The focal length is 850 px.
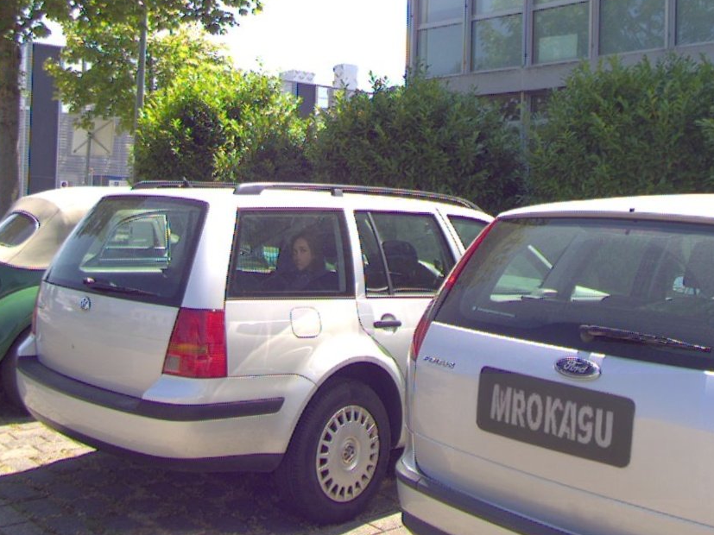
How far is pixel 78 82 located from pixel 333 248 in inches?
671

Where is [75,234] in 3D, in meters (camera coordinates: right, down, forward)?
(-1.45, -0.16, 4.32)

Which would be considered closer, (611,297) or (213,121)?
(611,297)

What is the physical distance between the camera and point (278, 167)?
1238 cm

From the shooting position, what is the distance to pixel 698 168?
8963 mm

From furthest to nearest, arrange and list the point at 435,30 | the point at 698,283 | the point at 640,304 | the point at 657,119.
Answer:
the point at 435,30 > the point at 657,119 > the point at 640,304 > the point at 698,283

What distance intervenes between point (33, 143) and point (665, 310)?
44327 millimetres

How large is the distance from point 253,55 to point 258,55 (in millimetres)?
176

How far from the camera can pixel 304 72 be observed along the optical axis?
5875 cm

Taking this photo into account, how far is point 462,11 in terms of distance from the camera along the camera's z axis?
14.8 metres

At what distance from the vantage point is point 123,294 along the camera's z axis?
3591 mm

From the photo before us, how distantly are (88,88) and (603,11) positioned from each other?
11.2 m

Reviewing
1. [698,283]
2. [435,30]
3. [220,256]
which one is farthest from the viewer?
[435,30]

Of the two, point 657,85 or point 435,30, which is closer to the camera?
point 657,85

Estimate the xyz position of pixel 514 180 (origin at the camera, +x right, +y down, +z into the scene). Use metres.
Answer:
(1.92, -1.03, 10.50)

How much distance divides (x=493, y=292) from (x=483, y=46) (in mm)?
12483

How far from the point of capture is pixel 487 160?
10.7m

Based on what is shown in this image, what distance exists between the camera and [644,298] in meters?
3.18

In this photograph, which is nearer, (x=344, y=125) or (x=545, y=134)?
(x=545, y=134)

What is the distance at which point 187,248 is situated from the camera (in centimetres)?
353

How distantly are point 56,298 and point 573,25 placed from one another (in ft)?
37.7

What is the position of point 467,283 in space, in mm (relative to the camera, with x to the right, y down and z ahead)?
(371, 50, 2924)

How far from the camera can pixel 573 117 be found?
9.85 metres
